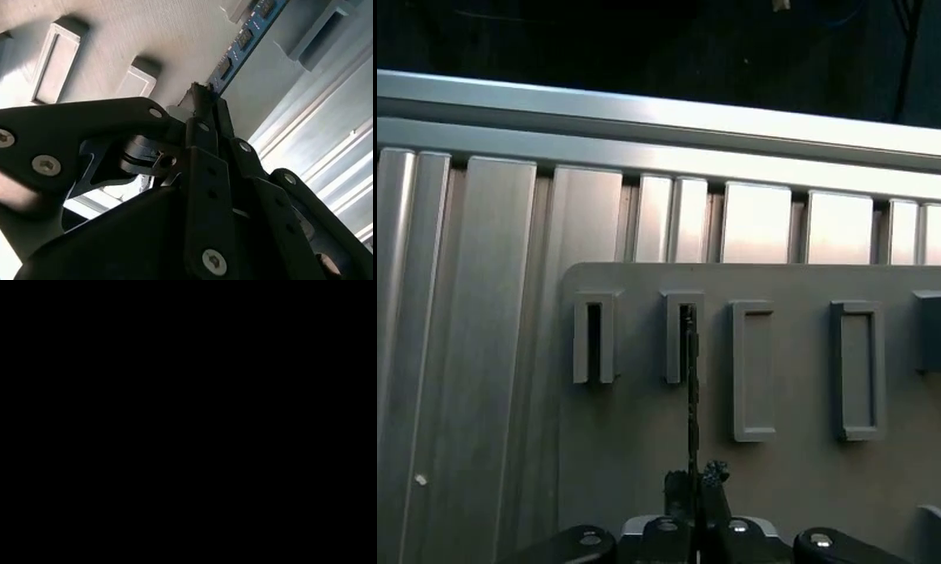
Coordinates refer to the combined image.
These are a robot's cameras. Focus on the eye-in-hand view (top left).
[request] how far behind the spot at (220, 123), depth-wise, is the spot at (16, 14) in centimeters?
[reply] 3.5 cm
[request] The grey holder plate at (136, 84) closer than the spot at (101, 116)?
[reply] no
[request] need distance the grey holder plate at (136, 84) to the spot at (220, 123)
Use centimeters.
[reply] 6.7 cm
